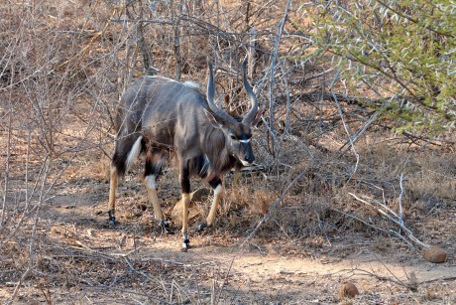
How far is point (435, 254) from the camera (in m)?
13.641
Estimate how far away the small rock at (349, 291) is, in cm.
1216.4
